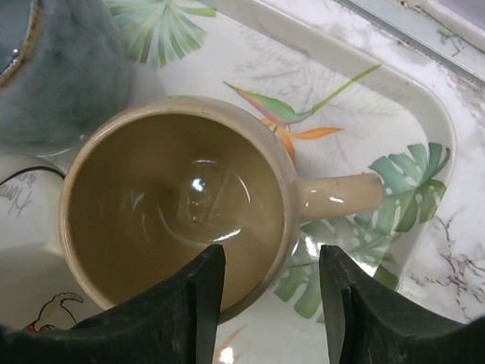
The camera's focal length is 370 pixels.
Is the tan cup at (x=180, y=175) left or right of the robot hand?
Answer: left
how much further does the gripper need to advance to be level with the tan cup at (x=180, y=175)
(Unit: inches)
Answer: 2.0 in
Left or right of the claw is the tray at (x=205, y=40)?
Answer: left
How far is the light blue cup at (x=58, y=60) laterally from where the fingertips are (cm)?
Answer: left: 8.5 cm
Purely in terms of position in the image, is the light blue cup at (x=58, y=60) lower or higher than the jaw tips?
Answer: higher
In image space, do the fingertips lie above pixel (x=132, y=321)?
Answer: yes
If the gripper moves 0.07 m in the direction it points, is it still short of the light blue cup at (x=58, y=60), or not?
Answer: no
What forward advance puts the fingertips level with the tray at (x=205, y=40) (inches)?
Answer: 5.6 in
